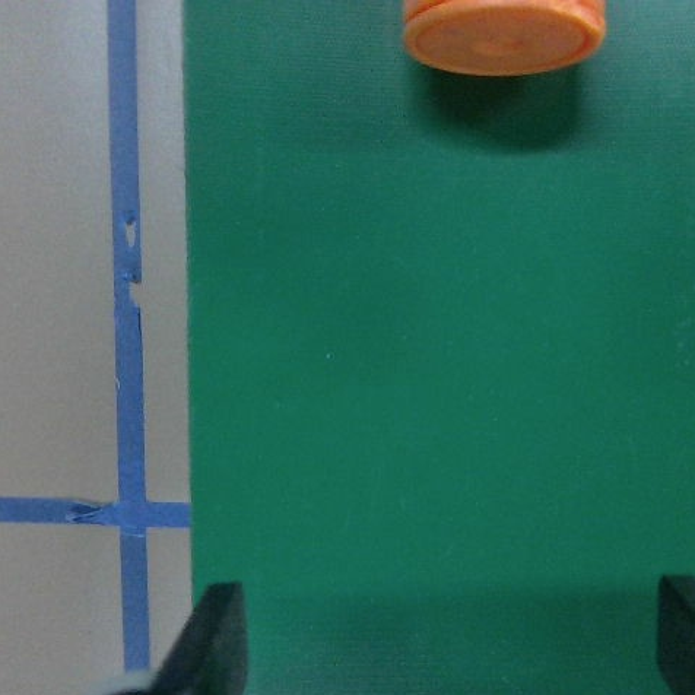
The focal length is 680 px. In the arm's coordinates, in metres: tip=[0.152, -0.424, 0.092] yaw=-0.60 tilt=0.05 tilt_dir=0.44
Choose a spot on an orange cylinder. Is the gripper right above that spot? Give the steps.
Orange cylinder: pixel (473, 37)
Where the gripper would land: (437, 551)
Error right in the picture ≈ 0.007 m
Error up in the picture ≈ 0.126 m
Picture right, in the arm's axes = (cos(yaw), sin(yaw)) = (cos(-0.60), sin(-0.60)) = (0.825, -0.565)
Picture up, in the arm's axes = (-sin(yaw), cos(yaw)) = (0.565, 0.825)
Move = error right × picture right + error up × picture up = 0.007 × (0.825, -0.565) + 0.126 × (0.565, 0.825) = (0.077, 0.100) m
New position = tip + move = (0.152, -0.424) + (0.077, 0.100) = (0.229, -0.324) m
Distance to move = √(0.077² + 0.100²) = 0.126 m
Lined up (within 0.02 m)? 0.126 ≥ 0.02, so no
